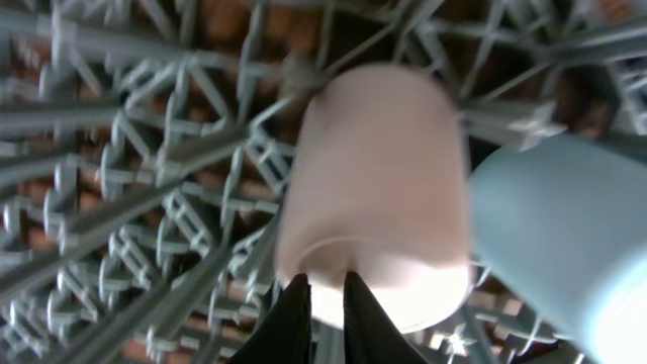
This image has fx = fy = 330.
1. which way to nudge the arm for the light blue cup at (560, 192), left or right
Options: right | left
right
2. Where is the light blue cup vertically relative to where my hand is pointing, in the wrist camera image?
up: 2 cm
